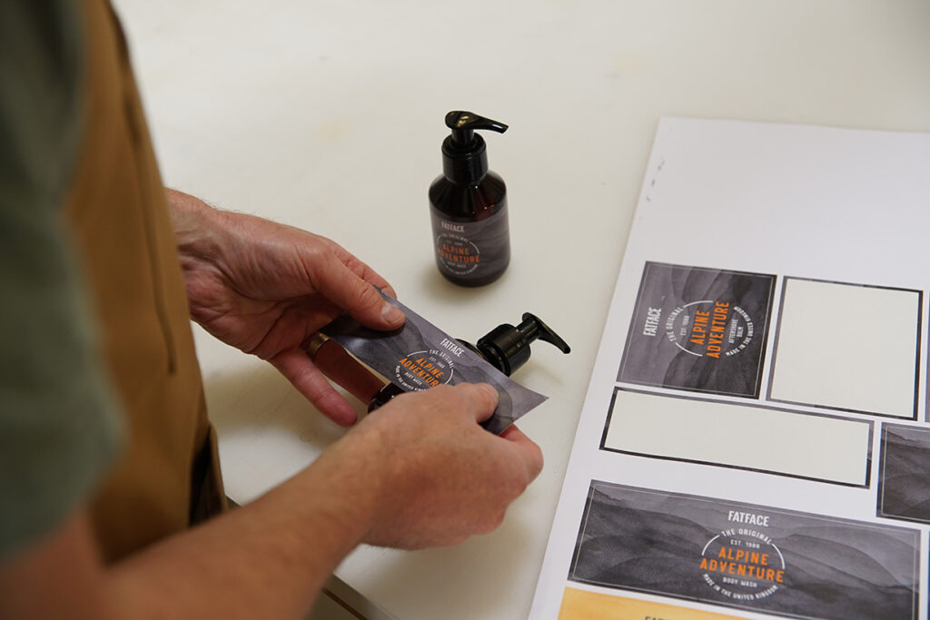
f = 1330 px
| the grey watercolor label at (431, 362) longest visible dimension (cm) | 13.0 |
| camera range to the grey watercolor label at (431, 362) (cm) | 77.8 |
